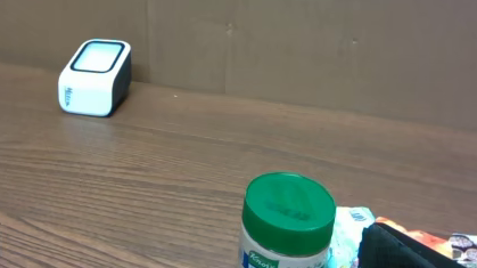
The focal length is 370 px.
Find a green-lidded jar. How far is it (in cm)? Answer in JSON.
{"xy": [287, 241], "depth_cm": 24.6}
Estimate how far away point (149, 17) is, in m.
0.652
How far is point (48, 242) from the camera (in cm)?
33.8
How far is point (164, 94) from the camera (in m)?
0.650
